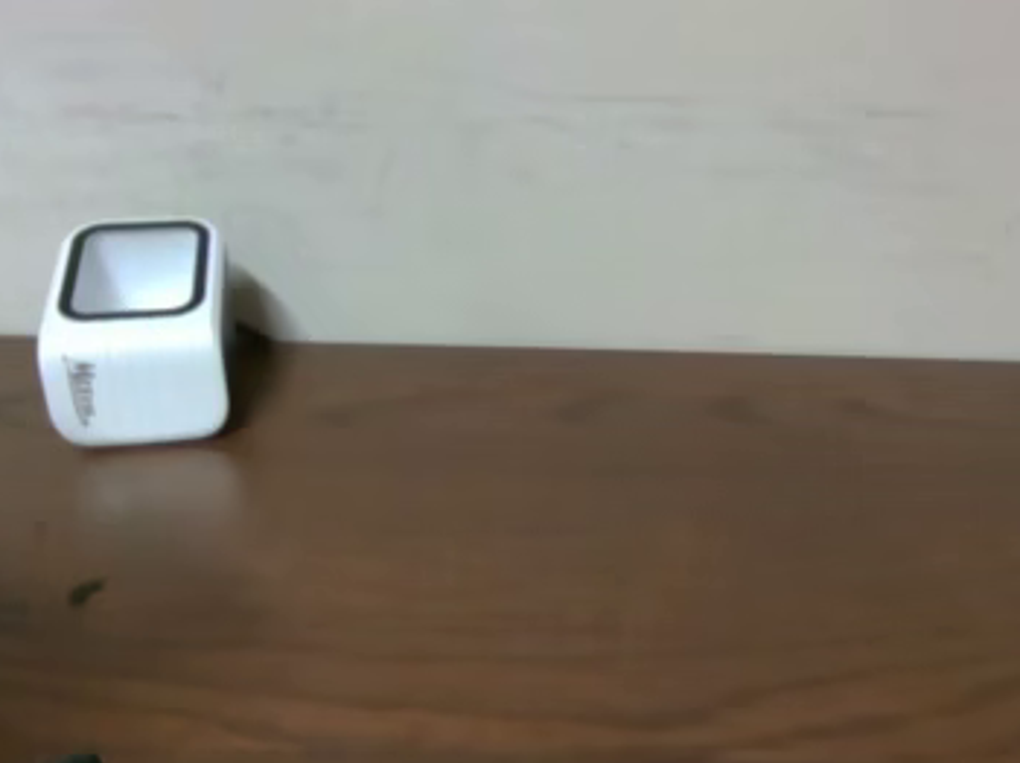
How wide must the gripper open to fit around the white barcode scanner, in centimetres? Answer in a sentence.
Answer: The white barcode scanner is approximately 9.0 centimeters in width.
